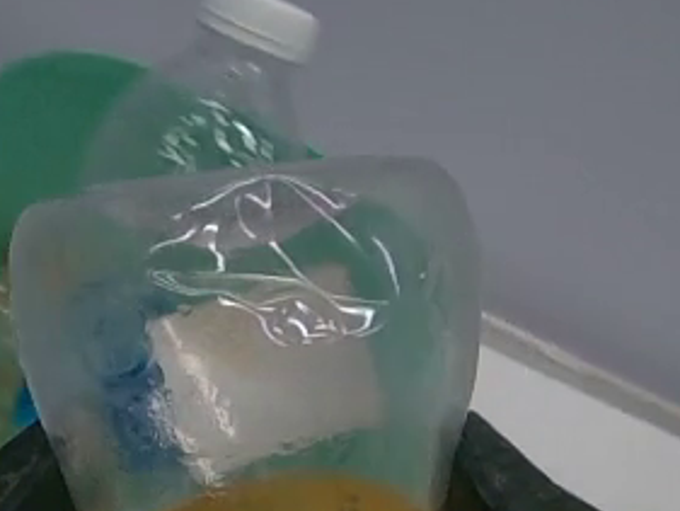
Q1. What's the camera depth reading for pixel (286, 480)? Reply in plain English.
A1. From the lens, pixel (286, 480) is about 13 cm away.

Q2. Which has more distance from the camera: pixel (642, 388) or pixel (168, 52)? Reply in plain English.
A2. Between pixel (168, 52) and pixel (642, 388), the one lying at greater depth is pixel (642, 388).

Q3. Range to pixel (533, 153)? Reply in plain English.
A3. The distance from the camera to pixel (533, 153) is 66 cm.

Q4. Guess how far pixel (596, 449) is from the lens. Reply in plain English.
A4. Pixel (596, 449) appears at a camera distance of 72 cm.

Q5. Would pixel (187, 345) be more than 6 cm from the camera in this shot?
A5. Yes.

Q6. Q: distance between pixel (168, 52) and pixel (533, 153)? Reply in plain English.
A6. The real-world distance between pixel (168, 52) and pixel (533, 153) is approximately 26 cm.

